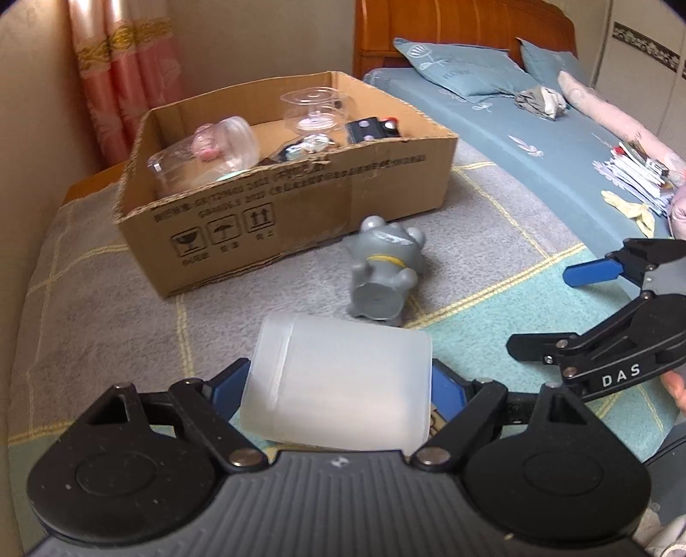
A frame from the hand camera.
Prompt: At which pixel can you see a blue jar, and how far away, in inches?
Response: Not in view

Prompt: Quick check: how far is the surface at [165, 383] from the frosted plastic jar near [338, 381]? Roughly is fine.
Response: 5 inches

